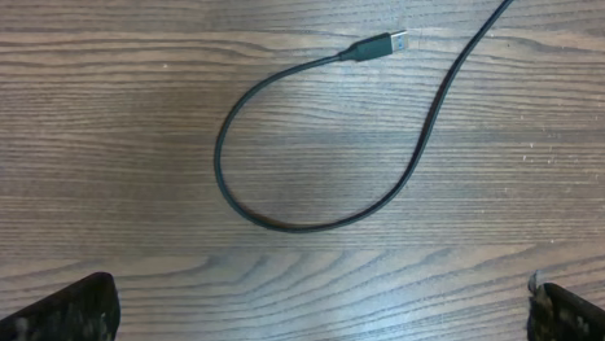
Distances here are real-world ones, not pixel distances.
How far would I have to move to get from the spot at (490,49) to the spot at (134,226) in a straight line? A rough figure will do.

About 289 mm apart.

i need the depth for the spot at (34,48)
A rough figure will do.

The camera is 293 mm from the spot at (34,48).

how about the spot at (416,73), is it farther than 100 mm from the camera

Yes.

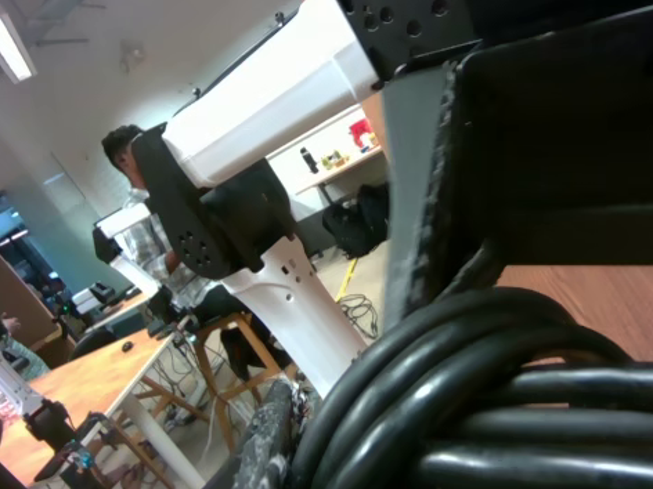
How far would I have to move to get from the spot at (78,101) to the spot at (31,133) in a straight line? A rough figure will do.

About 472 mm apart.

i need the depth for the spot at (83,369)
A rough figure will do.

The camera is 1963 mm from the spot at (83,369).

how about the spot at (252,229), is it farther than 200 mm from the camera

Yes.

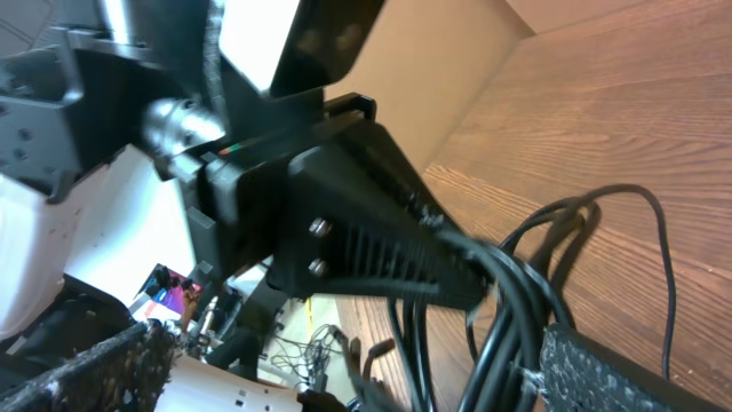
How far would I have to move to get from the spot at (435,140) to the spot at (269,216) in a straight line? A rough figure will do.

About 857 mm apart.

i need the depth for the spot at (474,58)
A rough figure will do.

The camera is 916 mm from the spot at (474,58).

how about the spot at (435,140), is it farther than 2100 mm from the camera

No.

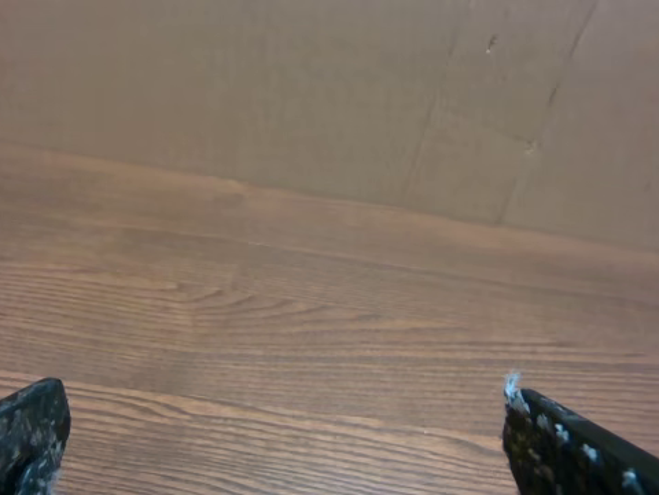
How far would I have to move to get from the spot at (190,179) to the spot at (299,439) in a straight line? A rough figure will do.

About 403 mm apart.

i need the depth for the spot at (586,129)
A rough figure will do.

The camera is 604 mm from the spot at (586,129).

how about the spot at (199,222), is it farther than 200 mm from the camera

Yes.

